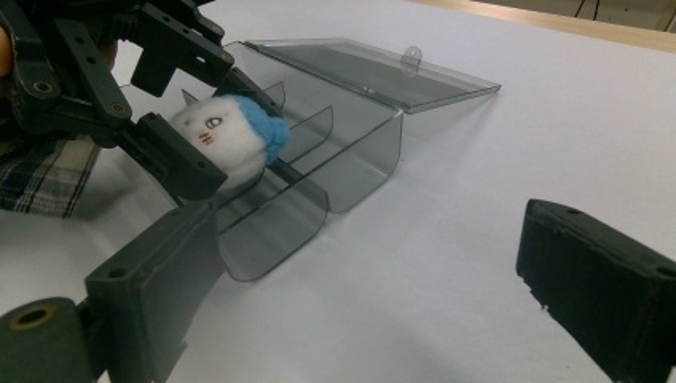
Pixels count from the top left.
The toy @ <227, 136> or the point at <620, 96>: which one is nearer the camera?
the toy @ <227, 136>
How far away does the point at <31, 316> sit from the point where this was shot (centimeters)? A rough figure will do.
It's about 6 cm away.
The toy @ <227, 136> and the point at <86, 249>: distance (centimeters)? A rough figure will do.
~13 cm
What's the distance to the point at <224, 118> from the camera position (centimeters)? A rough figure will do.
About 15 cm.
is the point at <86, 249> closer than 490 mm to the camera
Yes
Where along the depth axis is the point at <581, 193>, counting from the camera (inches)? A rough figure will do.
8 in or so.
